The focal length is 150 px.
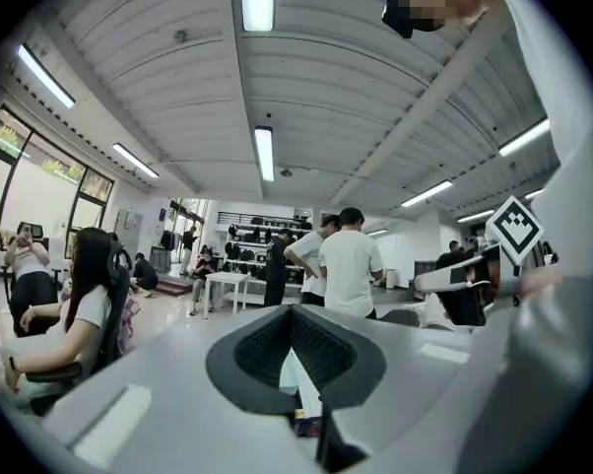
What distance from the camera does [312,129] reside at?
1.826m

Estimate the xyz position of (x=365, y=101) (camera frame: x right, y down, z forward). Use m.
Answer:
(0.827, -1.573, 1.278)

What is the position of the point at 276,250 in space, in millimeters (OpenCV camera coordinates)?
(-307, 211, 2236)

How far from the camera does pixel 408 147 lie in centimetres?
183.0

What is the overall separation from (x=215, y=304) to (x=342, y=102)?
13.065 feet

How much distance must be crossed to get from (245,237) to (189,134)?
93.25 inches

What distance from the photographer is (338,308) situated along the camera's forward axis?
3.413ft

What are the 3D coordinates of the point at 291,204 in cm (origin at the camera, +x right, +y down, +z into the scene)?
(-15.3, -92.7, 415.0)

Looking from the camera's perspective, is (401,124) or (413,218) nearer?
(401,124)

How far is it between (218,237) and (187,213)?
1247 mm

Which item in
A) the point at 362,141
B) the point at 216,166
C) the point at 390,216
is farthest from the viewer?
the point at 390,216

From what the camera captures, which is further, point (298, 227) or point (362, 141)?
point (298, 227)

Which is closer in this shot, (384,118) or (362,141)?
(384,118)

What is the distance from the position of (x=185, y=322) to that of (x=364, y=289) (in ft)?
8.383

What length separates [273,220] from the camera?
365.8 centimetres

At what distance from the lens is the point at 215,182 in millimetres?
3444

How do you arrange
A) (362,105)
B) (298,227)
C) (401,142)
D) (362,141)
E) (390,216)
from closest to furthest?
(362,105)
(401,142)
(362,141)
(298,227)
(390,216)

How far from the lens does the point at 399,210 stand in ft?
13.557

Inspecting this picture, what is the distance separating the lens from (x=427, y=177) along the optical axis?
2.445 metres

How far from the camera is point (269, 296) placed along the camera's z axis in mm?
2139

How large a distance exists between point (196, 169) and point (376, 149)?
3.670 metres

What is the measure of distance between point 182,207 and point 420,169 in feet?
20.207

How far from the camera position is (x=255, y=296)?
330.0cm
